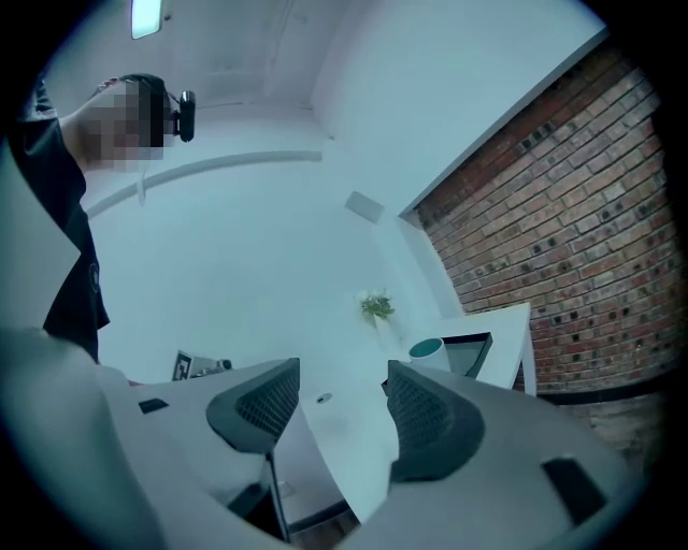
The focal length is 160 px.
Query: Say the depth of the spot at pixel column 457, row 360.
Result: About 38.2 cm
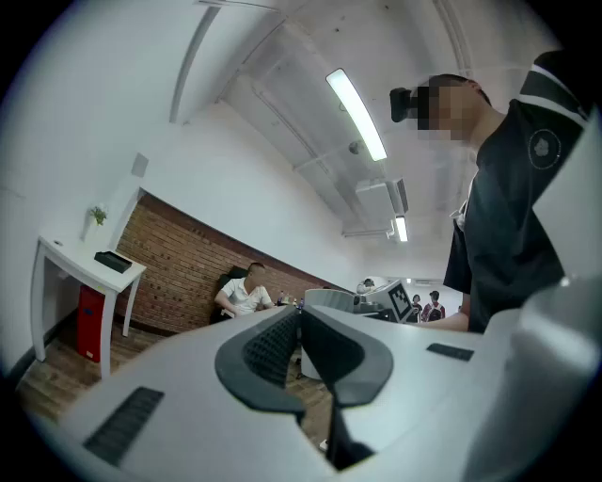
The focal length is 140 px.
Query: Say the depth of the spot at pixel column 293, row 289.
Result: About 250.2 cm
